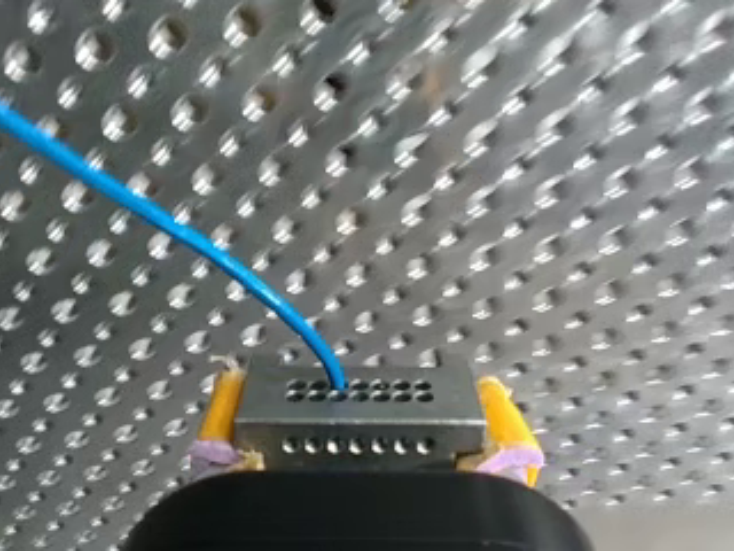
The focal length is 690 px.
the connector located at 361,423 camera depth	0.111 m.
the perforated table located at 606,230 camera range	0.217 m.
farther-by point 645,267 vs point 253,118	0.031 m.
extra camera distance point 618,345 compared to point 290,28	0.064 m.
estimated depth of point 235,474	0.083 m.
